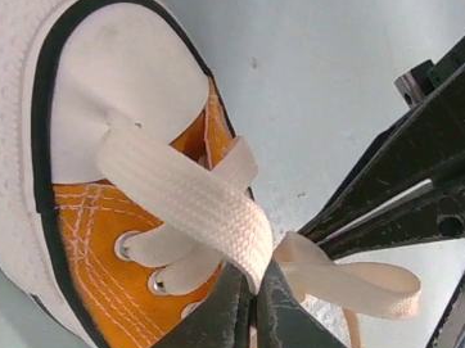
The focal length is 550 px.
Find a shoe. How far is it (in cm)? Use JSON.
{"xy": [59, 188], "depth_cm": 13.1}
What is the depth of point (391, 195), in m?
0.201
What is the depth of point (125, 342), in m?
0.157
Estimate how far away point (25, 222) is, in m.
0.130
